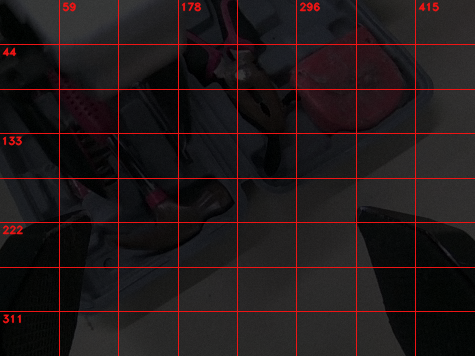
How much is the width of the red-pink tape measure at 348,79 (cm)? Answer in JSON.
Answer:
{"result_cm": 5.9}
